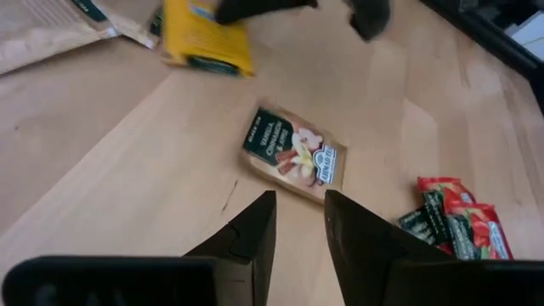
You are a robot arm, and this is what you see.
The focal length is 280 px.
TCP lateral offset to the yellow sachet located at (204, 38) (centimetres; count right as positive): -6.2
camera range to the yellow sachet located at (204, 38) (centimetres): 20.0
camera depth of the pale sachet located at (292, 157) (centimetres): 19.1
